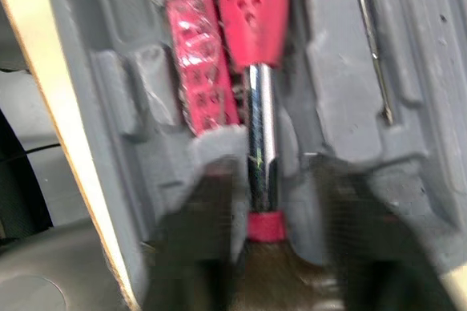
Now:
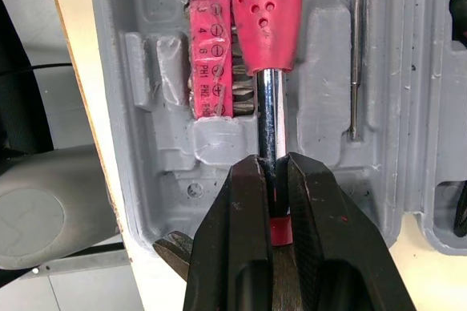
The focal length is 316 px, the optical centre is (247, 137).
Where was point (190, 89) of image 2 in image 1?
[182, 101]
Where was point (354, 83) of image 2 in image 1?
[375, 56]
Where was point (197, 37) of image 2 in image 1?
[181, 40]
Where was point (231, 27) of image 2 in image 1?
[217, 21]
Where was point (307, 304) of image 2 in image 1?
on the gripper
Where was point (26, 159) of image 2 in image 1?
[17, 245]
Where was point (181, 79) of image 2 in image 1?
[171, 94]
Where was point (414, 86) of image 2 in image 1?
[450, 40]
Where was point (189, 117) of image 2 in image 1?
[188, 138]
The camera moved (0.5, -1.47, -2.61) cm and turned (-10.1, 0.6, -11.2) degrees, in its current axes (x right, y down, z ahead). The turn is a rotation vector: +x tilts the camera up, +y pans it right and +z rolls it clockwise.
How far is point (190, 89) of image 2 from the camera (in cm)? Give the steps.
In image 1: (182, 101)
Lens distortion: small
Corrected for the turn = (182, 101) rotated by (10.1, -0.6, 11.2) degrees = (190, 30)
Shift in y = 30 - 89 = -59 px
Pixels from centre = 30 - 137 = -107 px
Depth = (focal length * move down - pixels from centre * move ahead) / shift = (316 * (-1.47) - (-107) * (-2.61)) / (-59) = (-464.52 - 279.27) / (-59) = -743.79 / (-59) = 12.6 cm
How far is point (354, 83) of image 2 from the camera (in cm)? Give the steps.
In image 1: (375, 56)
Lens distortion: small
Corrected for the turn = (375, 56) rotated by (10.1, -0.6, 11.2) degrees = (398, 22)
Shift in y = 22 - 83 = -61 px
Pixels from centre = 22 - 137 = -115 px
Depth = (focal length * move down - pixels from centre * move ahead) / shift = (316 * (-1.47) - (-115) * (-2.61)) / (-61) = (-464.52 - 300.15) / (-61) = -764.67 / (-61) = 12.5 cm
